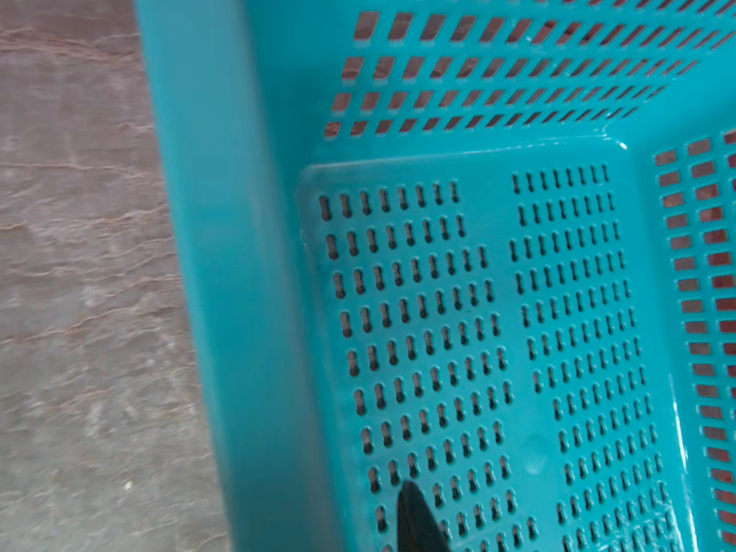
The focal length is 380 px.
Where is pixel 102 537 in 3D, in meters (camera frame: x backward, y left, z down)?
(-0.122, 0.090, 0.083)

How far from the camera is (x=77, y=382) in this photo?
123mm

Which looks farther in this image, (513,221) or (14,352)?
(513,221)

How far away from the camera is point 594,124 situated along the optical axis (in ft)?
0.60

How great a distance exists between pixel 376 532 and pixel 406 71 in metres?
0.15

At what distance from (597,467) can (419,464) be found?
0.295 ft

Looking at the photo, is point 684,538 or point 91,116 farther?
point 684,538

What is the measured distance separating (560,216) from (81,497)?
0.702 ft

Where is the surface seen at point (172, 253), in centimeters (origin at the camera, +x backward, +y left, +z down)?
(-13.7, 7.2, -0.8)

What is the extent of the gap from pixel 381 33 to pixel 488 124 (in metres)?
0.07

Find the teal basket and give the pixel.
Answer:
(224, 251)

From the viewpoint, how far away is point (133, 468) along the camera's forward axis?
127mm

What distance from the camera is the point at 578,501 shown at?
0.17 metres

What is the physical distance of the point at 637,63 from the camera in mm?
150

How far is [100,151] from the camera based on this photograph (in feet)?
0.43

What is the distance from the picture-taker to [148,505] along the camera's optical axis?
0.419ft

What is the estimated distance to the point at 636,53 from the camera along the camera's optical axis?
0.472ft
